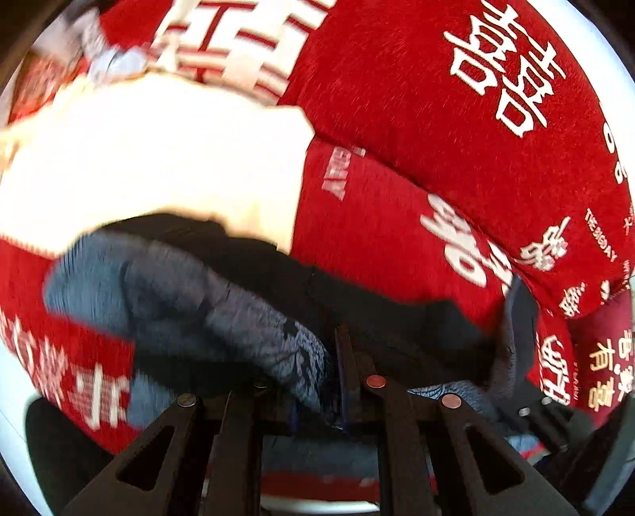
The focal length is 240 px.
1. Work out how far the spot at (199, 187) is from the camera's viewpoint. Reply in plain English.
Maybe 25.6 cm.
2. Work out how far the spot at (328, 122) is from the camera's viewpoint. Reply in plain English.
Maybe 38.7 cm.
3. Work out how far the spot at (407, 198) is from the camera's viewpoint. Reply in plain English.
Maybe 41.8 cm.
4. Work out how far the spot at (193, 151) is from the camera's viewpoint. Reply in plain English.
Maybe 27.0 cm.
